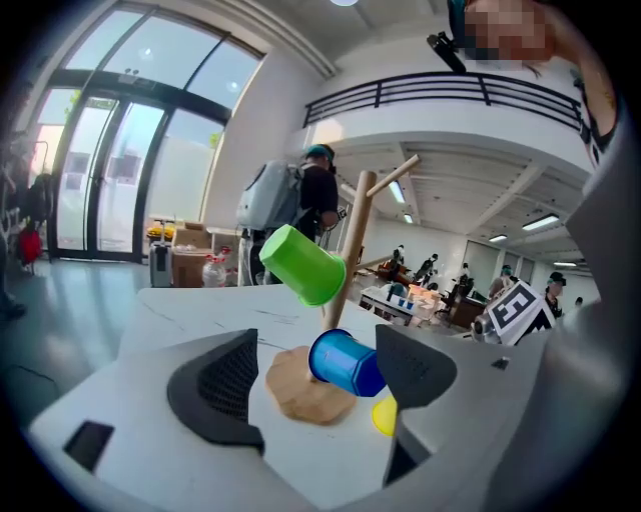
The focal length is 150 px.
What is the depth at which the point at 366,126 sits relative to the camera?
5.170ft

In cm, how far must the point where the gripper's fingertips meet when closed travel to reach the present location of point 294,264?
5.9

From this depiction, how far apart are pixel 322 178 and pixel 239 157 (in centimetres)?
213.6

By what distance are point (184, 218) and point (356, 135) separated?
2.79 m

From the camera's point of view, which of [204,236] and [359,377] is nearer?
[359,377]

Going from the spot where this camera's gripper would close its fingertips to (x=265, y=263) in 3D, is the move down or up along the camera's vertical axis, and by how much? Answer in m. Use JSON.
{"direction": "up", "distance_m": 0.044}

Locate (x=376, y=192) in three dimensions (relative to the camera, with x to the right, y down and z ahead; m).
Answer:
(0.067, -0.069, 0.159)

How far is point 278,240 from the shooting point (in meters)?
0.14

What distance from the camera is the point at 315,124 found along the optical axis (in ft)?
6.95

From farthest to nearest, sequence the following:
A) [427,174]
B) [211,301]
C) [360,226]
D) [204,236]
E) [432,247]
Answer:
[432,247], [427,174], [204,236], [211,301], [360,226]

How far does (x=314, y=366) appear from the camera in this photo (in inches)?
6.29

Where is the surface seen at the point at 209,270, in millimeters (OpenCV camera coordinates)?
(-1113, 180, 1366)

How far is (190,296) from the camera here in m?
0.35

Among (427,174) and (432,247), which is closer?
(427,174)

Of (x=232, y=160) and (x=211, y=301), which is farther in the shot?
(x=232, y=160)

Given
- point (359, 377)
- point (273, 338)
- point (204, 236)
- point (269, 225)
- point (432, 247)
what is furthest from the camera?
point (432, 247)

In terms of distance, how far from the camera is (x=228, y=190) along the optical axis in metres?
2.10

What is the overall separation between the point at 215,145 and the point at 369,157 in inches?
106.75

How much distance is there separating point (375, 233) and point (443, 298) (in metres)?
3.42

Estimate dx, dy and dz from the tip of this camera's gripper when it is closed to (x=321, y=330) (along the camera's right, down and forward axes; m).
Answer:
(0.001, 0.157, 0.273)

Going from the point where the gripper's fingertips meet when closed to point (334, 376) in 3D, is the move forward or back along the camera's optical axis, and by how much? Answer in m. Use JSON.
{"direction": "forward", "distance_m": 0.022}

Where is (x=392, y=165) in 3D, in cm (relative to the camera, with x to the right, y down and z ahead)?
(143.7, -169.7, 250.1)

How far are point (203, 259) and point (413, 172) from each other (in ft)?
12.30

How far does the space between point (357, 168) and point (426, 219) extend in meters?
3.47

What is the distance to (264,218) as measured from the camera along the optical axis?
65.9cm

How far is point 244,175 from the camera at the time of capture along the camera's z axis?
2202 mm

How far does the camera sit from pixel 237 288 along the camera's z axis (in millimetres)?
487
